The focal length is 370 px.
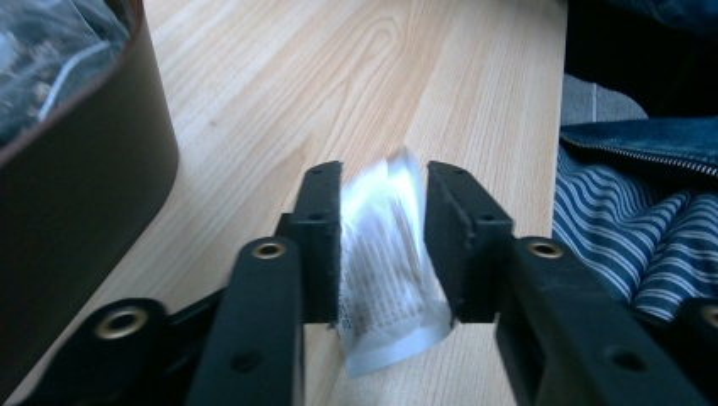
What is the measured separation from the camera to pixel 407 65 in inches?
8.18

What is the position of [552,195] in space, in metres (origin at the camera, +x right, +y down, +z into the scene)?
(0.099, -0.004, 0.188)

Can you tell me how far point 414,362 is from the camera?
0.13 metres

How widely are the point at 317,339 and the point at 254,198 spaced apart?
59 mm

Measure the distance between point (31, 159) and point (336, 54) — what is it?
15.4 cm

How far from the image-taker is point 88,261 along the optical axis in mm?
104

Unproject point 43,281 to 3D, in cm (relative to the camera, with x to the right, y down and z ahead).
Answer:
(-7.7, 1.9, 8.9)

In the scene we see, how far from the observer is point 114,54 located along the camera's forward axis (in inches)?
3.68

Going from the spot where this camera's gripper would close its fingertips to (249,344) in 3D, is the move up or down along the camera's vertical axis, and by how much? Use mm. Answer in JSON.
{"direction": "down", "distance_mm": 25}

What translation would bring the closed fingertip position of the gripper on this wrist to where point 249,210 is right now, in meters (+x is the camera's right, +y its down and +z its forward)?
(-0.047, 0.007, 0.034)

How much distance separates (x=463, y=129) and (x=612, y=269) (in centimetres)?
10.8

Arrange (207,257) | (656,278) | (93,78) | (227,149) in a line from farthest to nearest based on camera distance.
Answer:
(656,278)
(227,149)
(207,257)
(93,78)

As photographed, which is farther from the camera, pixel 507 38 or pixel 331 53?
pixel 507 38

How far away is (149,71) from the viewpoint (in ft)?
0.33

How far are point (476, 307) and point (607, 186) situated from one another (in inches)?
8.63

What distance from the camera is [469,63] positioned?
0.22 m

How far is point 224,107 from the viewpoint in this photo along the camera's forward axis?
0.16 meters

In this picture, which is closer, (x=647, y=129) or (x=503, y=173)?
(x=503, y=173)

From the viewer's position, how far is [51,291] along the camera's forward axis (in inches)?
3.71

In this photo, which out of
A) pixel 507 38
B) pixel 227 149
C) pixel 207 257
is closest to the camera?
pixel 207 257

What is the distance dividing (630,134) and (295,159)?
10.05 inches

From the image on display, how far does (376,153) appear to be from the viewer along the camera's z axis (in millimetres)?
171

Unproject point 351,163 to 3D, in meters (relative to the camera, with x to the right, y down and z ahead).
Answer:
(-0.004, -0.018, 0.165)

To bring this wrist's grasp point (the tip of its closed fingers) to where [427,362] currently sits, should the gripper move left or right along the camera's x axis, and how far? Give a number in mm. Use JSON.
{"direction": "right", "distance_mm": 20}

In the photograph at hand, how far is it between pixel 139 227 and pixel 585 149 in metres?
0.31

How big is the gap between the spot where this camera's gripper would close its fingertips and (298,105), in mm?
84
